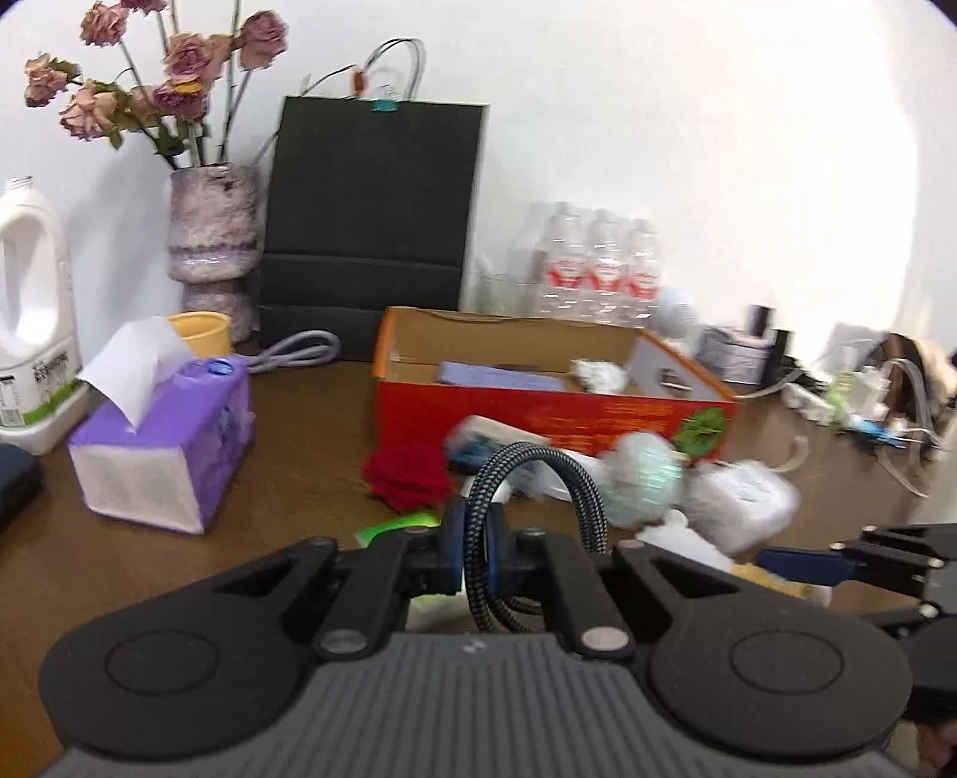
Side to side, the width of the red cloth is about 6 centimetres.
Between the red cloth and the purple tissue box, the greater distance from the camera belongs to the red cloth.
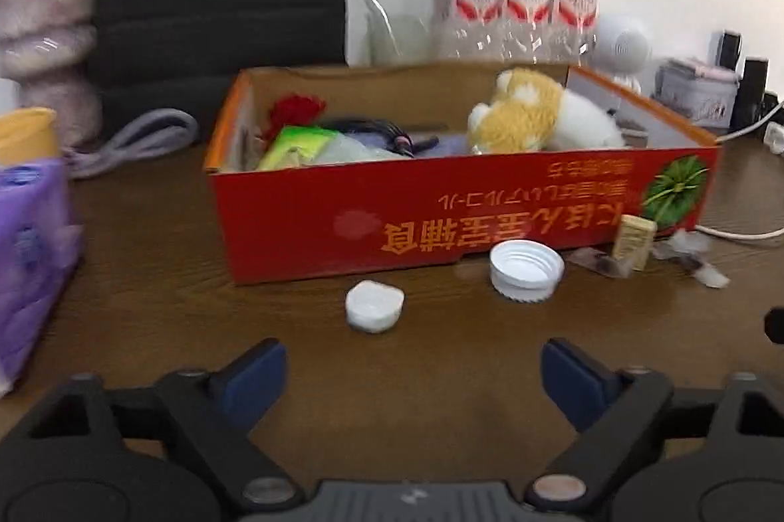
Side to side, the width of the larger ribbed white lid is about 4 centimetres.
Between the yellow-and-white plush toy and the small white cap, the greater distance from the camera belongs to the yellow-and-white plush toy.
